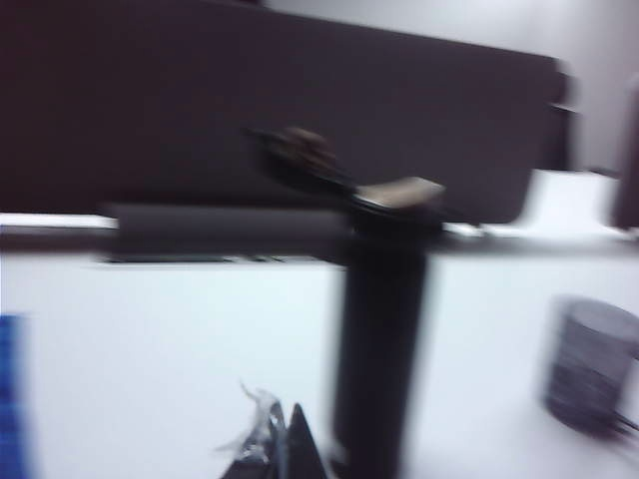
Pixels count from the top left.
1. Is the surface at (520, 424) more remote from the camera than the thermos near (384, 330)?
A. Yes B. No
A. Yes
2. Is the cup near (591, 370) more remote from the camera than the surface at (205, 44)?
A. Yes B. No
B. No
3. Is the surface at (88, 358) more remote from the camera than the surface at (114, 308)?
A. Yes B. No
B. No
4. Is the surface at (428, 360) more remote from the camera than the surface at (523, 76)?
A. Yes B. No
B. No
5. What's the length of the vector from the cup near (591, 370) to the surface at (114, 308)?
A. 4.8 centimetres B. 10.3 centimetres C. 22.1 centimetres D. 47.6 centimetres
D. 47.6 centimetres
